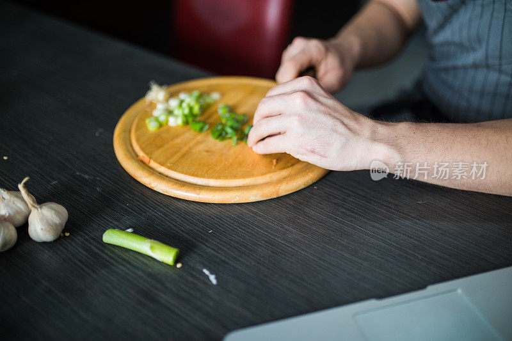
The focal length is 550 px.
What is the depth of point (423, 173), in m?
0.691
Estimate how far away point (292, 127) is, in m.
0.676
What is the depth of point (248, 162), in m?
0.721
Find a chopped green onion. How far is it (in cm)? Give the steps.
Location: (141, 245)
Opposite edges: (103, 233), (176, 256)
Apparent size = sqrt((176 - 103)^2 + (256 - 233)^2) = 77 px
True size ≈ 8.5 cm
Distance = focal length * true size / apparent size = 550 * 8.5 / 77 = 60.7 cm
